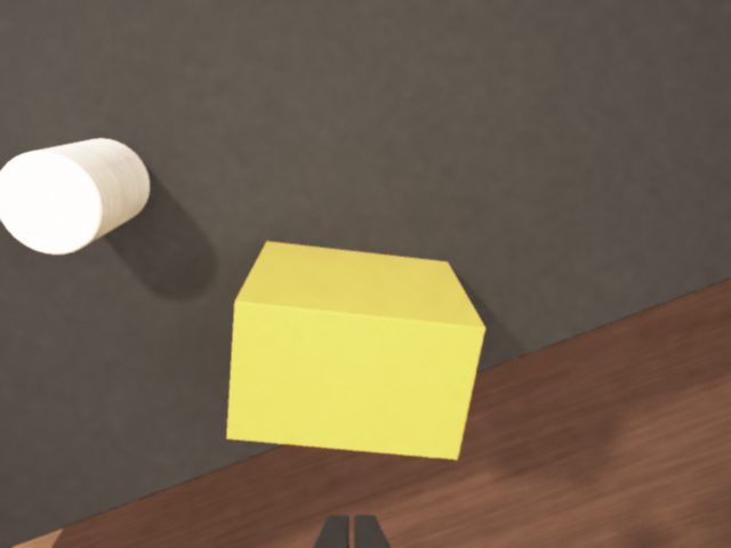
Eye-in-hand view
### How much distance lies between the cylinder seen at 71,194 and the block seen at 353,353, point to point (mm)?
126

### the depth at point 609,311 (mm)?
307

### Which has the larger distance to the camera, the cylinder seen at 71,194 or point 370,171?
point 370,171

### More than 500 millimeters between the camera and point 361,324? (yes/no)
No.

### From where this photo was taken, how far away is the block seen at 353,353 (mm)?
214

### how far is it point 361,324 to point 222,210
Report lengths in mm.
113

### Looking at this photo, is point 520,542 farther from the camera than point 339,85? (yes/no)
Yes.

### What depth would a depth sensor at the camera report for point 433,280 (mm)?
262

